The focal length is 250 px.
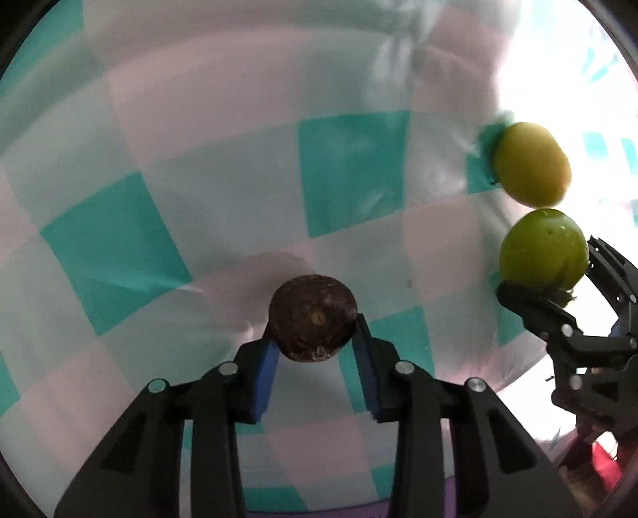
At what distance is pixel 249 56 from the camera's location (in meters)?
0.118

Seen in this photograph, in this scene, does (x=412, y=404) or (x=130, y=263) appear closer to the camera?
(x=412, y=404)

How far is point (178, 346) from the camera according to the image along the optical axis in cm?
13.1

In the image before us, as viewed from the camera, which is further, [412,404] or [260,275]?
[260,275]

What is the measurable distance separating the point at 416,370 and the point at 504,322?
0.130 m

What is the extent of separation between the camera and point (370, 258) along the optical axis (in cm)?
13.1

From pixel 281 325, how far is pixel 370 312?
0.056 meters

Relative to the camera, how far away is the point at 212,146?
0.408 ft

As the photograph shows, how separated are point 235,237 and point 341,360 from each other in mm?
94

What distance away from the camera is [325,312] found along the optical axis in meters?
0.107

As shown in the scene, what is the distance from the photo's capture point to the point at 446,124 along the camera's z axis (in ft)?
0.441

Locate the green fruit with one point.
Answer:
[542, 251]

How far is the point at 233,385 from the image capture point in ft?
0.232

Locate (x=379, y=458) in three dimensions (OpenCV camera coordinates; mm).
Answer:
(46, 145, 134)

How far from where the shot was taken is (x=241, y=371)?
0.077 m

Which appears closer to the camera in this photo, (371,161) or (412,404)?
(412,404)

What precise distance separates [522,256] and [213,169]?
0.195 meters

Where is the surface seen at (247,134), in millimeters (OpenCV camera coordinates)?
(-41, -75, 126)

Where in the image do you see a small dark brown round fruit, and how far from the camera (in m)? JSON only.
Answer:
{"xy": [313, 317], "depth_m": 0.106}
